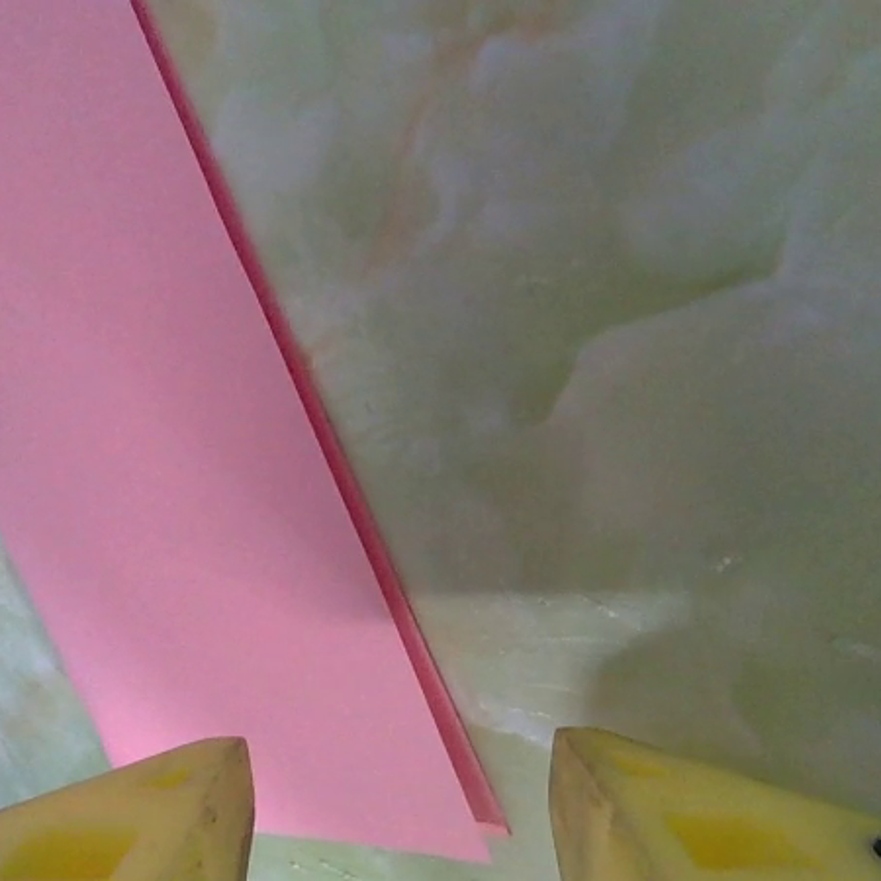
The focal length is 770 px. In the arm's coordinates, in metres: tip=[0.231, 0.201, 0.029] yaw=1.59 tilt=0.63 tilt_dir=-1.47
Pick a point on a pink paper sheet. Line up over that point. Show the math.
Pink paper sheet: pixel (0, 145)
Spot straight below the gripper: (473, 685)
Gap right in the picture ≈ -0.082 m
Gap up in the picture ≈ 0.068 m
Picture right, in the arm's axes = (cos(yaw), sin(yaw)) = (cos(1.59), sin(1.59)) = (-0.019, 1.000)
Picture up, in the arm's axes = (-sin(yaw), cos(yaw)) = (-1.000, -0.019)
Move = gap right × picture right + gap up × picture up = -0.082 × (-0.019, 1.000) + 0.068 × (-1.000, -0.019) = (-0.066, -0.083) m
New position = tip + move = (0.231, 0.201) + (-0.066, -0.083) = (0.165, 0.118) m
Distance to move = √((-0.066)² + (-0.083)²) = 0.106 m
Already lined up (within 0.02 m)? 0.106 ≥ 0.02, so no
